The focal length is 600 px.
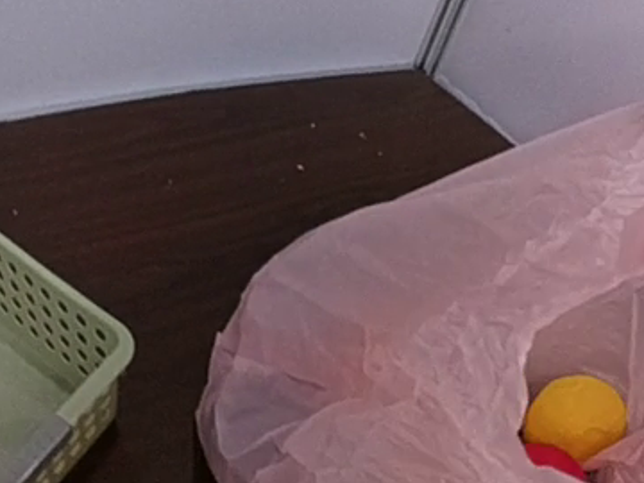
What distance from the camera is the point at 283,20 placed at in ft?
2.29

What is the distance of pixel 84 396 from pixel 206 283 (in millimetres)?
192

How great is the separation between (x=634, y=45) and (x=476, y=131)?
0.777 ft

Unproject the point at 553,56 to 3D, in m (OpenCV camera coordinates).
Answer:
(0.310, -0.254, 0.748)

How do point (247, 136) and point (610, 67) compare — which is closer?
point (247, 136)

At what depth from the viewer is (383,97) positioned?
2.511 feet

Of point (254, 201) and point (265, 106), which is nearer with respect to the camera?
point (254, 201)

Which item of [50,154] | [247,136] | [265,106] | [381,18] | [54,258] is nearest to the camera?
[54,258]

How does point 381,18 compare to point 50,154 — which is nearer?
point 50,154

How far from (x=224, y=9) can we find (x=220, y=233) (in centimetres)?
28.7

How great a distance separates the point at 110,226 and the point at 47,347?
0.465 ft

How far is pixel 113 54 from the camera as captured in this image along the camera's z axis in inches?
23.41

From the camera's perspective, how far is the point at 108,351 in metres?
0.32

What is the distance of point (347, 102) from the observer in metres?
0.73

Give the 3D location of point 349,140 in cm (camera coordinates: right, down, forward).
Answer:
(3.0, -11.3, 66.7)

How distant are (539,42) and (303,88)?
33.4 cm

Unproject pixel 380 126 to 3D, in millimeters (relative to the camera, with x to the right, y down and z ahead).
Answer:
(69, -138, 711)

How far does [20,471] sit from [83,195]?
0.980ft

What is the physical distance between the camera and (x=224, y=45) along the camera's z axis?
2.208 feet

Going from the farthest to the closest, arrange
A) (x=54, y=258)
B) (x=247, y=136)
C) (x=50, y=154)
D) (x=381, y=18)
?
(x=381, y=18) > (x=247, y=136) > (x=50, y=154) > (x=54, y=258)

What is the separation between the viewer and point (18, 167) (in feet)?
1.64

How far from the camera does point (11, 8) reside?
49.2 centimetres

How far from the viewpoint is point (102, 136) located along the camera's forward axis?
0.56 meters
